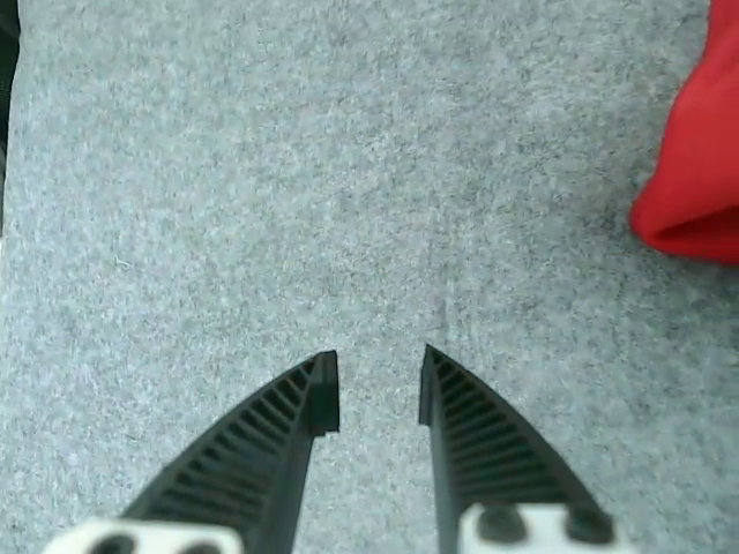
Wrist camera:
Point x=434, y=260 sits 11.1 inches from the camera.
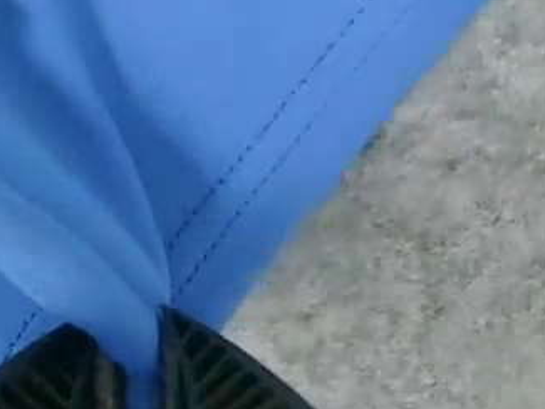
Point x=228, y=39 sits 5.6 inches from the camera.
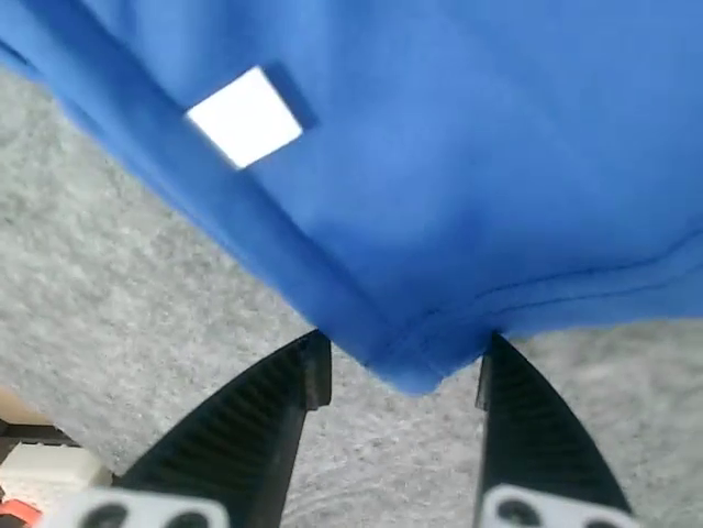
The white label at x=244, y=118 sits 4.1 inches from the camera.
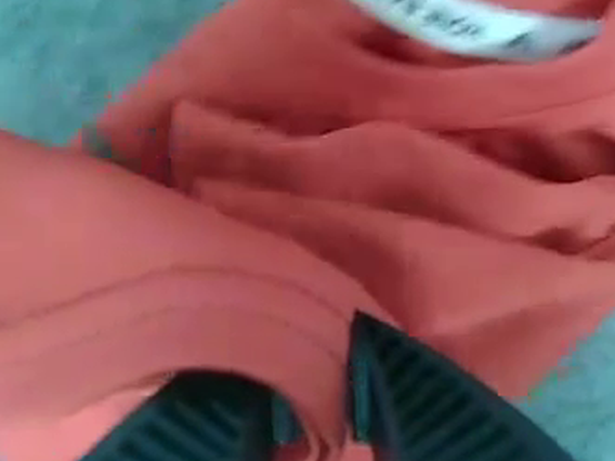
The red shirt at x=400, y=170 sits 5.8 inches from the camera.
